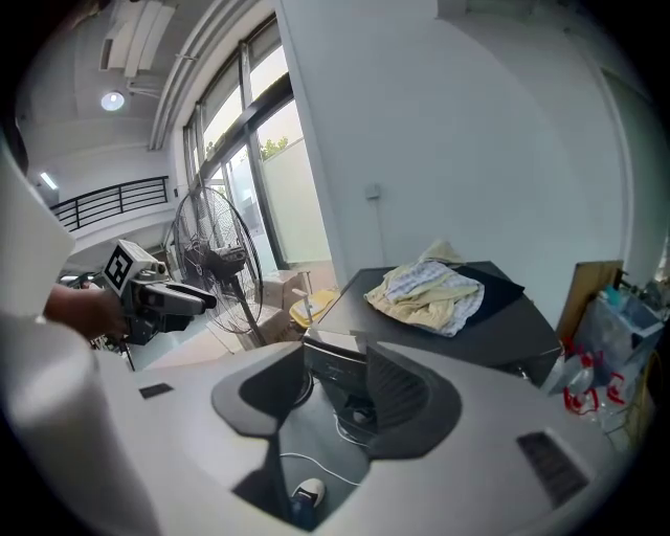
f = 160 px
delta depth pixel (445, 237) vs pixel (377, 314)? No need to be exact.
In this image, pixel (445, 237) is behind pixel (377, 314) by roughly 34 cm.
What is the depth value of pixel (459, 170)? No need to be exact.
The depth of pixel (459, 170) is 61 cm.
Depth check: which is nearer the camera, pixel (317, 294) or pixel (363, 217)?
Checking pixel (317, 294) against pixel (363, 217), the one with less depth is pixel (363, 217).
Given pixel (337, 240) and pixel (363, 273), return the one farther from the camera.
Depth comparison of pixel (337, 240) and pixel (363, 273): the farther is pixel (337, 240).
